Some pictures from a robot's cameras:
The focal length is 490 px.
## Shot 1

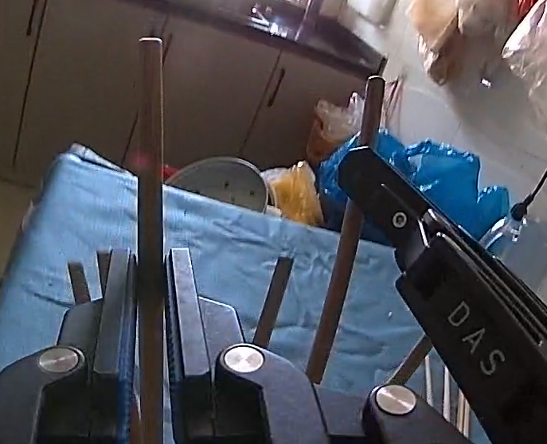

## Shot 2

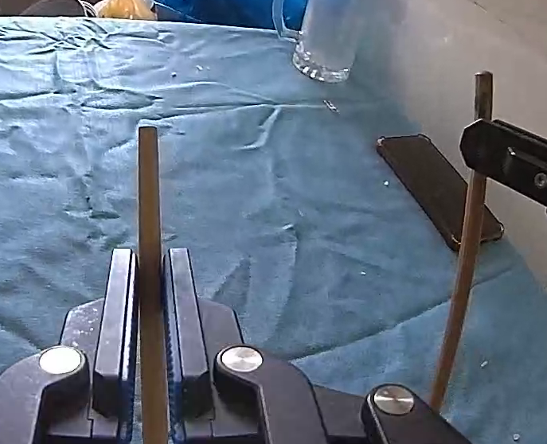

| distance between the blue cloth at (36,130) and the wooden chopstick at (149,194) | 32.1 cm |
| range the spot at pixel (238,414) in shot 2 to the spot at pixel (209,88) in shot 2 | 48.5 cm |
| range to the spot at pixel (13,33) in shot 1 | 124.8 cm |
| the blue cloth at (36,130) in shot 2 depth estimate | 38.8 cm |
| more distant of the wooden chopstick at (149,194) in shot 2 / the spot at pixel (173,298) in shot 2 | the wooden chopstick at (149,194) in shot 2 |
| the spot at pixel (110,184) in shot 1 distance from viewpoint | 55.1 cm |
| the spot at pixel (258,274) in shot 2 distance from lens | 35.4 cm |
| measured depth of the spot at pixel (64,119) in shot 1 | 144.9 cm |
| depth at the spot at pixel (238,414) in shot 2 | 7.8 cm |
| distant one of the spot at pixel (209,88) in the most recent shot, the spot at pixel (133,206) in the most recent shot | the spot at pixel (209,88) in the most recent shot |
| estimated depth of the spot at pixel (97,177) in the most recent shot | 37.4 cm |
